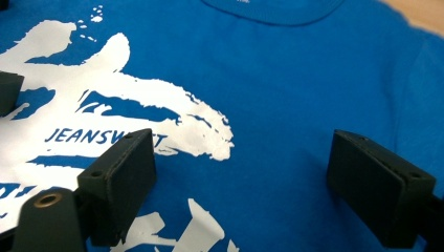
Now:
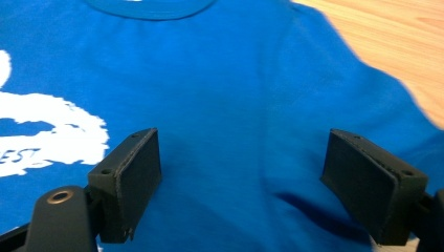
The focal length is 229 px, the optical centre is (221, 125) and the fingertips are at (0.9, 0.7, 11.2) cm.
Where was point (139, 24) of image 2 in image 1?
[254, 26]
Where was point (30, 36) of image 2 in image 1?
[147, 23]
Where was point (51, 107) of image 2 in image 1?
[172, 95]
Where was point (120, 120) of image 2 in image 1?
[242, 118]
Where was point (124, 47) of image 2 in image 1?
[239, 46]
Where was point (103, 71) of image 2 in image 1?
[220, 67]
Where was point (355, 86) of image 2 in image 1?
out of view
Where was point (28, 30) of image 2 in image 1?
[145, 17]
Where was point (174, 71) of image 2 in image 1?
[292, 78]
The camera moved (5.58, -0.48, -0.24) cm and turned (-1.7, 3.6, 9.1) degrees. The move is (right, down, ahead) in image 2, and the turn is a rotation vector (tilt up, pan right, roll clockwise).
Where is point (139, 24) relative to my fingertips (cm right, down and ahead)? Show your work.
Match in image 1: (254, 26)
Lens distortion: small
With the camera's turn undone = (254, 26) rotated by (1.7, -3.6, -9.1) degrees = (223, 15)
Shift in x = 223 - 139 = 84 px
Pixels from centre = 223 - 221 = 2 px
Depth = (focal length * move right - pixels from centre * move ahead) / shift = (229 * 5.58 - 2 * (-0.24)) / 84 = (1277.82 - (-0.48)) / 84 = 1278.3 / 84 = 15.2 cm
Right of the camera = (x - centre x) * depth / focal length = (139 - 221) * 15.2 / 229 = -5.4 cm
Down from the camera = (y - centre y) * depth / focal length = (24 - 125) * 15.2 / 229 = -6.7 cm
From the fingertips = (right, down, depth) - fingertips = (-5.4, -6.7, 15.2) - (0.9, 0.7, 11.2) = (-6.3, -7.4, 4.0) cm
Would closing now pinch that exact spot? no
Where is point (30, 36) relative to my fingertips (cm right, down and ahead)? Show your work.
Match in image 1: (147, 23)
Lens distortion: small
With the camera's turn undone = (147, 23) rotated by (1.7, -3.6, -9.1) degrees = (113, 27)
Shift in x = 113 - 30 = 83 px
Pixels from centre = 113 - 221 = -108 px
Depth = (focal length * move right - pixels from centre * move ahead) / shift = (229 * 5.58 - (-108) * (-0.24)) / 83 = (1277.82 - 25.92) / 83 = 1251.9 / 83 = 15.1 cm
Right of the camera ≈ -12.7 cm
Down from the camera ≈ -6.0 cm
From the fingertips = (right, down, depth) - fingertips = (-12.7, -6.0, 15.1) - (0.9, 0.7, 11.2) = (-13.6, -6.7, 3.9) cm
Would closing now pinch that exact spot? no
